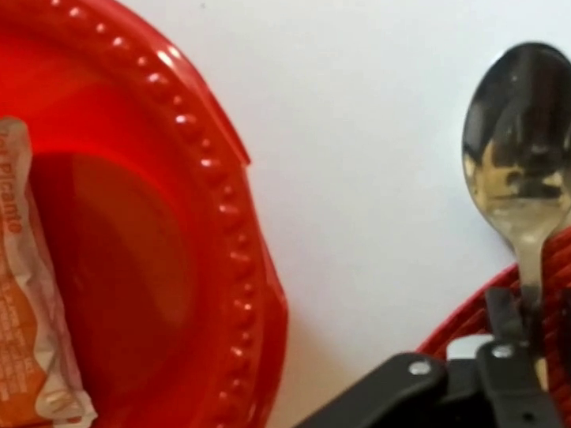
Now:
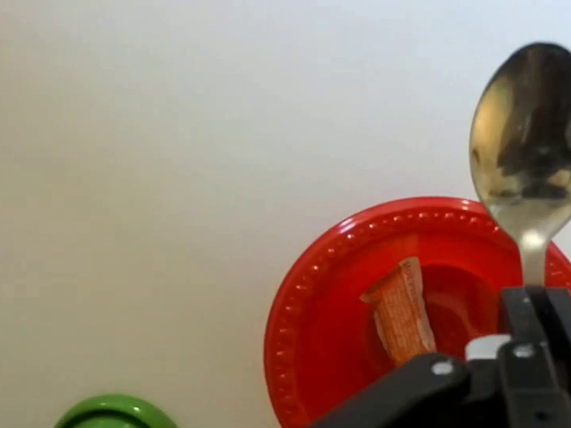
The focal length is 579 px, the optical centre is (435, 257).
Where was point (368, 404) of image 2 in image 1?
on the gripper
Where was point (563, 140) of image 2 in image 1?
moved
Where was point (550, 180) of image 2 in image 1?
moved
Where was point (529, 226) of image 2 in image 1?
moved
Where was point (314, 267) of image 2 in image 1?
out of view
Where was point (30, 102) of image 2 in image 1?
out of view
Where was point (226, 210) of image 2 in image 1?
out of view
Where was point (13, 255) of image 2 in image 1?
out of view
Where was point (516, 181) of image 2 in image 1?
moved
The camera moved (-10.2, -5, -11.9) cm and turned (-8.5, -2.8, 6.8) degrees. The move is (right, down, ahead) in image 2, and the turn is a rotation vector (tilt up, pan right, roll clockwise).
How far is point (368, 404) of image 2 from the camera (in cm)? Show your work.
In image 1: it moves with the camera, so can't triangulate
Estimated depth ~ 10.8 cm
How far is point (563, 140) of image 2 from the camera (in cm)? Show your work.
In image 1: it moved, so can't triangulate
Estimated depth ~ 16.4 cm
